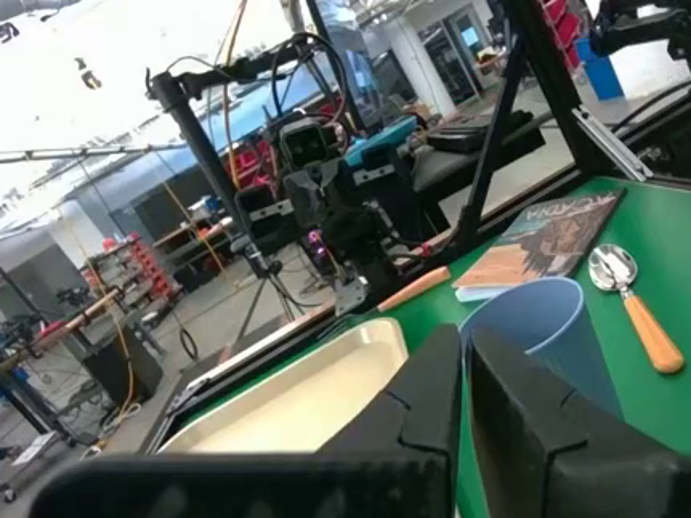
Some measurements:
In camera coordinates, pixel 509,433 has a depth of 6.9 cm.
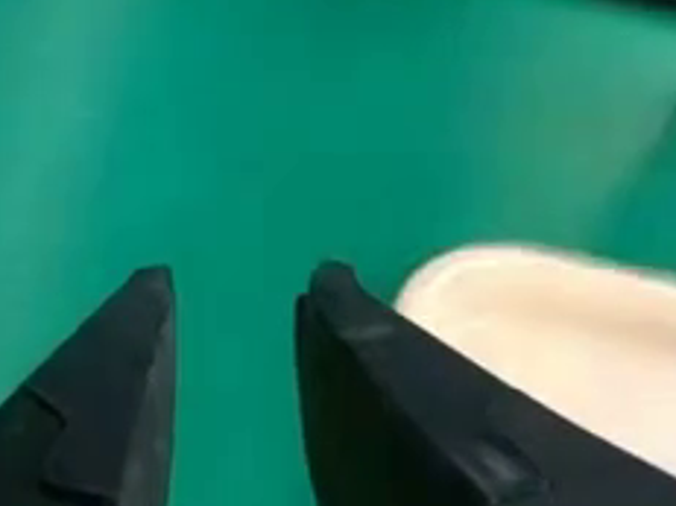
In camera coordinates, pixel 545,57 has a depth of 55.7 cm.
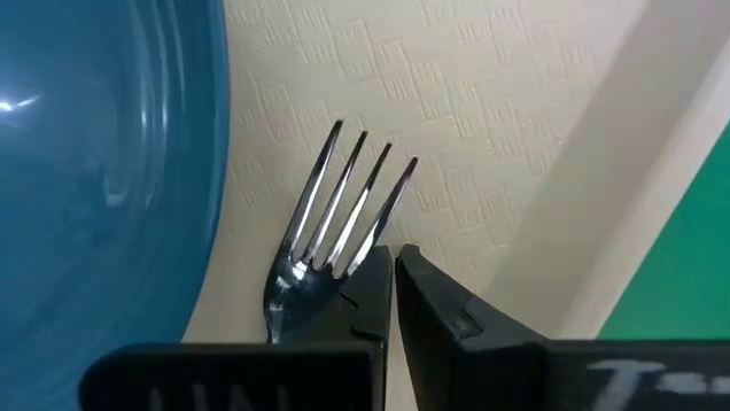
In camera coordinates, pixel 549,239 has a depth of 11.0 cm.
